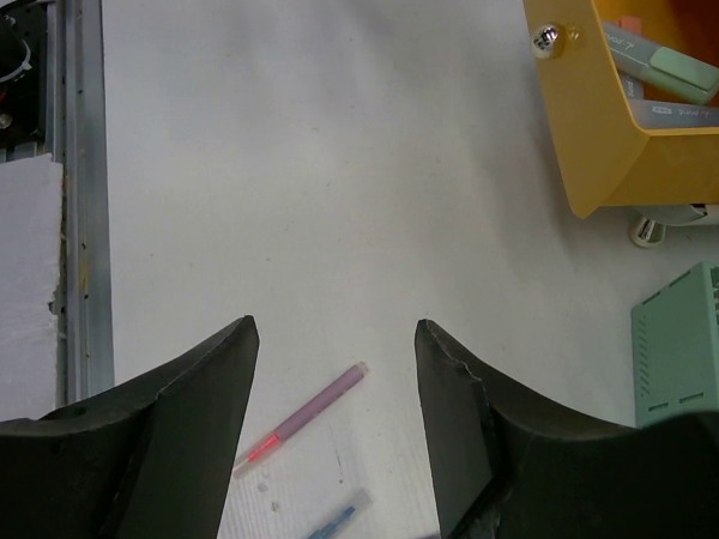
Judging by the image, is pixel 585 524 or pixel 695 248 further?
pixel 695 248

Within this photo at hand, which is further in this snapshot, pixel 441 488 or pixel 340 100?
pixel 340 100

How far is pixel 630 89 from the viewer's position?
0.319 m

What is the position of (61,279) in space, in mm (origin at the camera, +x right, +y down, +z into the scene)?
(-258, 9, 399)

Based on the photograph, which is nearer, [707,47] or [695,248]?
[707,47]

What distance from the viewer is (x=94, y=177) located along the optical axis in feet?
1.474

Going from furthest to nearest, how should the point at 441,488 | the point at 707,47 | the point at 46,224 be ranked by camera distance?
the point at 46,224
the point at 707,47
the point at 441,488

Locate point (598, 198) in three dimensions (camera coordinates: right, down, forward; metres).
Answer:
(0.141, -0.042, 0.277)

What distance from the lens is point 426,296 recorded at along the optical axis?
1.248 feet

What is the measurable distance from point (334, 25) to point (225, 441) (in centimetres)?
50.8

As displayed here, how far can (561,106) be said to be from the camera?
30.4cm

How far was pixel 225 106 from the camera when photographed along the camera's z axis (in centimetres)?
47.2

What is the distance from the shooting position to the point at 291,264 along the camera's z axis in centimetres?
39.5

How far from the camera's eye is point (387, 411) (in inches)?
13.49

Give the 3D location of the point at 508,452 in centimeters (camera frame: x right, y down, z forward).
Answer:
(2.1, 2.5, 6.4)

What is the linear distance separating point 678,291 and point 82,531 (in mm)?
354

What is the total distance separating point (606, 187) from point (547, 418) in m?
0.236

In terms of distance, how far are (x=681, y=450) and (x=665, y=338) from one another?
0.337 metres

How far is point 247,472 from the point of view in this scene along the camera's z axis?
326 millimetres

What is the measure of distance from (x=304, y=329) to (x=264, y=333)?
3.2cm

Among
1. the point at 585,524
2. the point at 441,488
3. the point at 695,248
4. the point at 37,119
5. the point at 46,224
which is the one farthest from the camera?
the point at 37,119

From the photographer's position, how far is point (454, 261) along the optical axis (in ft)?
1.288

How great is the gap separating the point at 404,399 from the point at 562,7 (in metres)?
0.284
